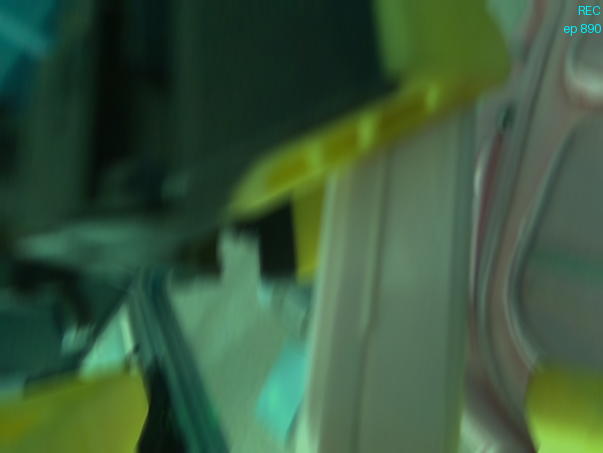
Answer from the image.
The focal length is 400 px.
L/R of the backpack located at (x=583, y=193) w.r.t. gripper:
right
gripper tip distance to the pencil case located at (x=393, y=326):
26 mm
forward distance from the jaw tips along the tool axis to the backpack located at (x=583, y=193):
110 mm
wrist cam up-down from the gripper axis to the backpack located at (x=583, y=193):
8 mm up
